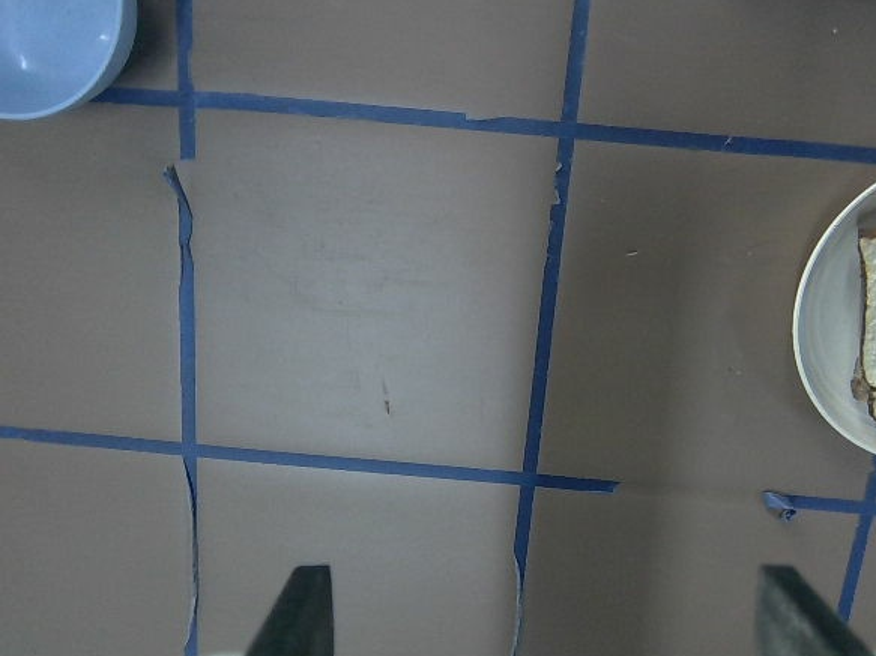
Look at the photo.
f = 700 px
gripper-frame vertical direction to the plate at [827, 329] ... up
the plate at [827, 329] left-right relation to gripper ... right
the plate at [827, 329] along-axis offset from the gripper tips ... 29.7 cm
